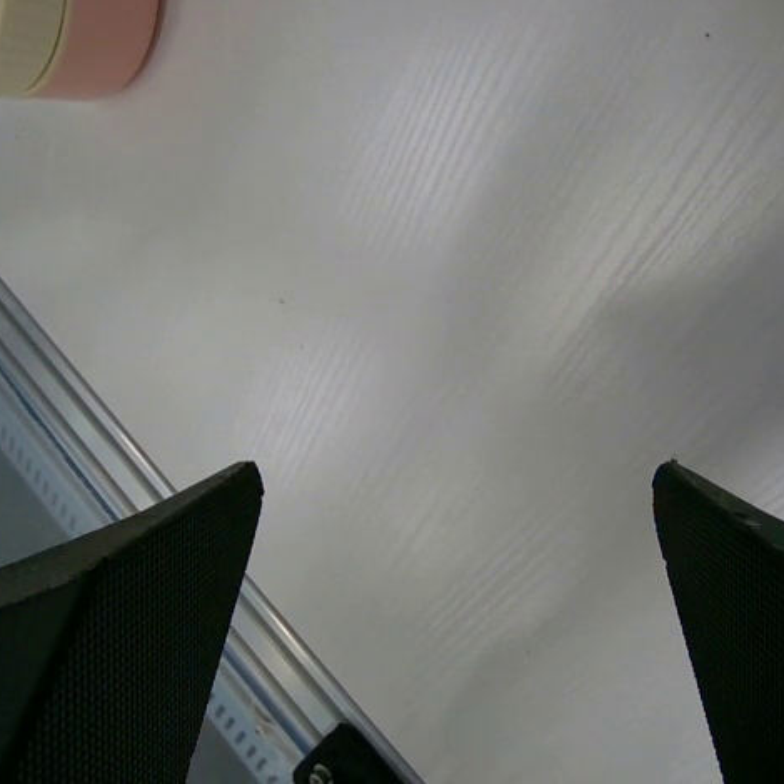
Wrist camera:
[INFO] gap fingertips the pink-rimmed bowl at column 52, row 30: 10 inches
